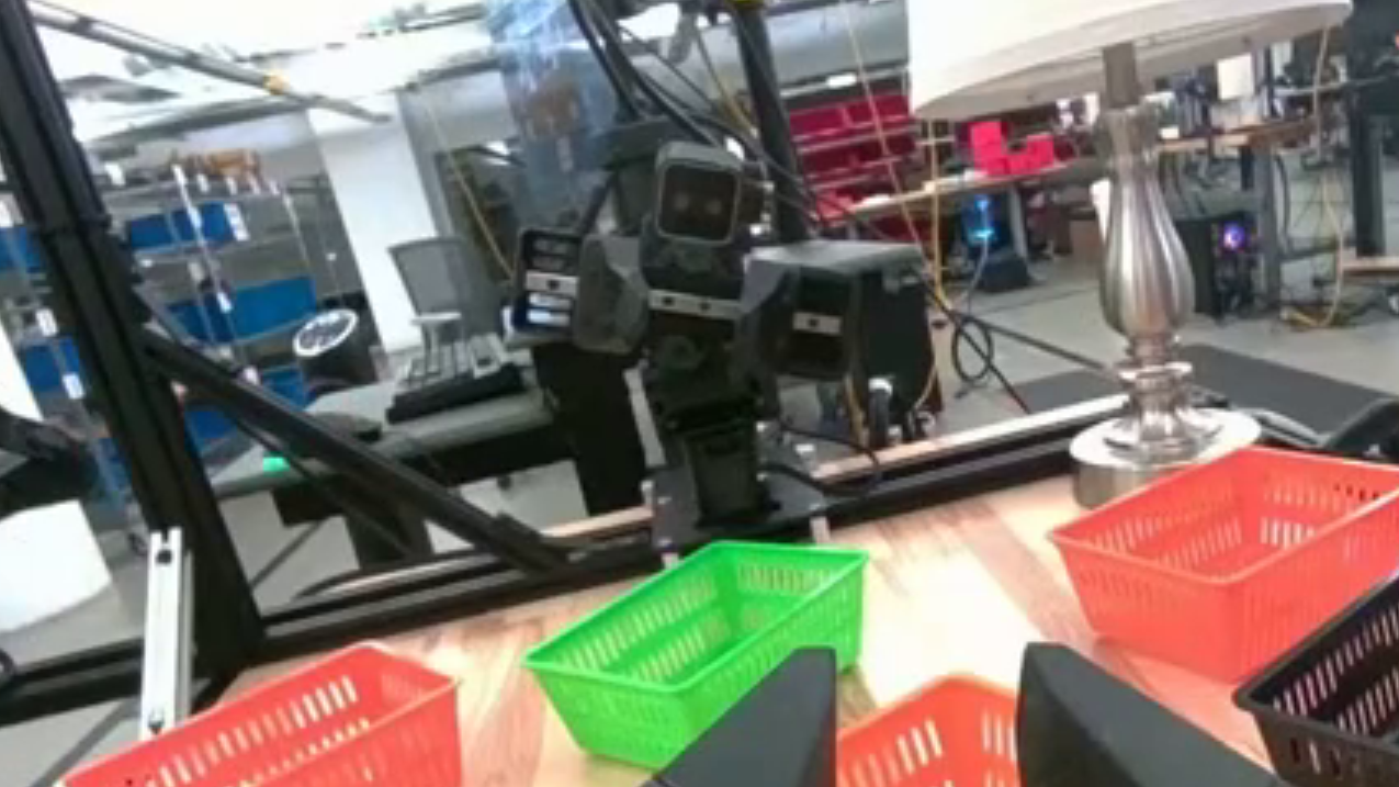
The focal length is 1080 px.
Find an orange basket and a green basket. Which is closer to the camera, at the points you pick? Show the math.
Orange basket: pixel (278, 782), depth ≈ 45.9 cm
Green basket: pixel (666, 650), depth ≈ 59.8 cm
Compare the depths: 45.9 < 59.8
Closer: orange basket
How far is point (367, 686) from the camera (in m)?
0.577
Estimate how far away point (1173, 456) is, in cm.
70.8
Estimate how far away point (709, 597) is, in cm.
62.6
